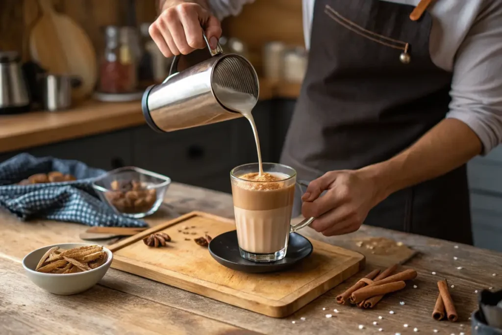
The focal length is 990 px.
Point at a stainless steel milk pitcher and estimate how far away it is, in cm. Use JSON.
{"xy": [202, 92], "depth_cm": 129.0}
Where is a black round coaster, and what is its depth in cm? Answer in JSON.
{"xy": [237, 263], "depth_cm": 125.2}
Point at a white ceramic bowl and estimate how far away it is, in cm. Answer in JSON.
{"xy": [64, 279], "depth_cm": 118.7}
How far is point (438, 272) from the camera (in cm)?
130.0
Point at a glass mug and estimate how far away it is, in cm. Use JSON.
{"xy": [264, 212], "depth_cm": 127.3}
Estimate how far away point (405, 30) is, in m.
1.580
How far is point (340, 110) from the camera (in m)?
1.669
